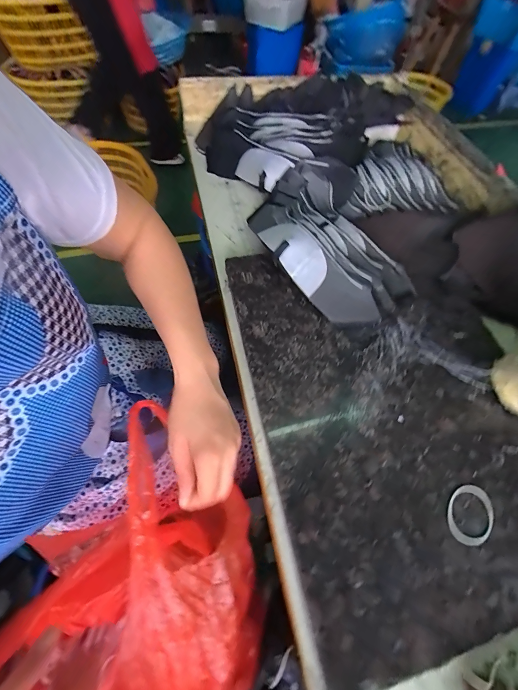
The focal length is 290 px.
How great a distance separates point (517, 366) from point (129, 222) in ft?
1.578

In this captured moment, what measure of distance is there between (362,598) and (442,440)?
188 mm

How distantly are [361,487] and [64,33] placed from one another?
8.381 feet

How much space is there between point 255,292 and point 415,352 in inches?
9.39

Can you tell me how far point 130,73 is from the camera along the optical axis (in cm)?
135.1

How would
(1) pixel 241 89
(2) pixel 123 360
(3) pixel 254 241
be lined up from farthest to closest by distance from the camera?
(1) pixel 241 89 → (3) pixel 254 241 → (2) pixel 123 360

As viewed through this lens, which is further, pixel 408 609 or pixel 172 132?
pixel 172 132

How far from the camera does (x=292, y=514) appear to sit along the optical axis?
0.294 metres

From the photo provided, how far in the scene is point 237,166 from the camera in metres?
0.581

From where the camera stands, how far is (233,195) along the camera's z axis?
582 millimetres

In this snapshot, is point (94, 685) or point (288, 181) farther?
point (288, 181)

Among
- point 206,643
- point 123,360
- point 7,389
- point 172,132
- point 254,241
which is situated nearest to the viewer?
point 7,389

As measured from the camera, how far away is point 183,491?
11.66 inches

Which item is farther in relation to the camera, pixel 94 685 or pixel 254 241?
pixel 254 241

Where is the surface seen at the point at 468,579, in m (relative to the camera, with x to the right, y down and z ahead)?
(0.200, 0.223, 0.278)

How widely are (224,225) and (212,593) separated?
0.531 meters

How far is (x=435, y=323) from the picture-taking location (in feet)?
1.396

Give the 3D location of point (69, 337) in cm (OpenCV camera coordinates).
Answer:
(-14.1, -0.6, 21.7)

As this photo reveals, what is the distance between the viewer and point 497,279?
0.475 m

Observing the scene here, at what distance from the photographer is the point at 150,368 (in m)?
0.455

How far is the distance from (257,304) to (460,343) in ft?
0.967

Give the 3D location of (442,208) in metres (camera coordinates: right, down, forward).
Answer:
(0.364, -0.272, 0.579)

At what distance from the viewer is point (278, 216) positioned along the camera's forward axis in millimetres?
505
